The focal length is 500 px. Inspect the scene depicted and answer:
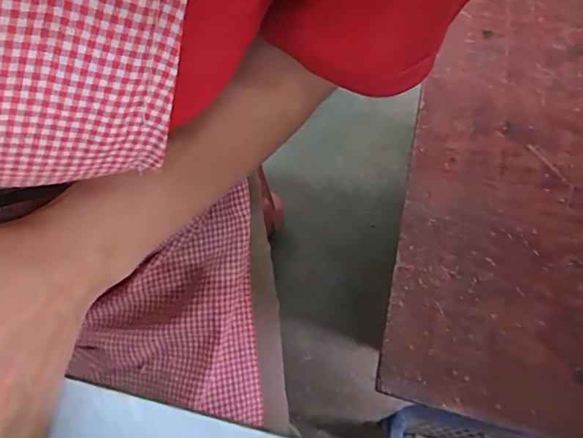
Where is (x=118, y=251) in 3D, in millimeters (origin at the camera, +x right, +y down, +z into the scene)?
(-86, 16, 246)

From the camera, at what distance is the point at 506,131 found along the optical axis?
2.028 feet

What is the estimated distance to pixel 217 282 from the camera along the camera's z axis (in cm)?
37.2

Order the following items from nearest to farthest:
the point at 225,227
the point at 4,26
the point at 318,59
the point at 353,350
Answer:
1. the point at 4,26
2. the point at 318,59
3. the point at 225,227
4. the point at 353,350

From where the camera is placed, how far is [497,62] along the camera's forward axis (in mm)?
640

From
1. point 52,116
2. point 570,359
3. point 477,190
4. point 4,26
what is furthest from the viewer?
point 477,190

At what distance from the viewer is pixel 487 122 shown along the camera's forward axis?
24.53 inches

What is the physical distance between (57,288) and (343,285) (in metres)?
0.835

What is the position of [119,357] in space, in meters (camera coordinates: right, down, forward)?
(-0.131, 0.104, 0.381)

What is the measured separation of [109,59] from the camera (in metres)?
0.142

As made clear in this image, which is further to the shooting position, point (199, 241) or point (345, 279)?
point (345, 279)

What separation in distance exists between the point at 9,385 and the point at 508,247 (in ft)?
1.592

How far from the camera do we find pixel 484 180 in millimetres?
570

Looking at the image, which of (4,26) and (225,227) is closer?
(4,26)

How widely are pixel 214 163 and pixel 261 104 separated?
0.139ft

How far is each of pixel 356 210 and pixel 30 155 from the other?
36.70 inches

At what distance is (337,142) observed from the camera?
1.160 metres

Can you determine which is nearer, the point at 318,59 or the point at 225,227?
the point at 318,59

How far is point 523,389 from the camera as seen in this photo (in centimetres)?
49.7

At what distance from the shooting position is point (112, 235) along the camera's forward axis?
0.802ft

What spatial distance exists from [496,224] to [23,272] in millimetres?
479

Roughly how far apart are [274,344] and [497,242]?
27.2 cm

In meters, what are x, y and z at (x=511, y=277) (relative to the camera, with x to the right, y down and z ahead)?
(0.227, 0.058, 0.537)
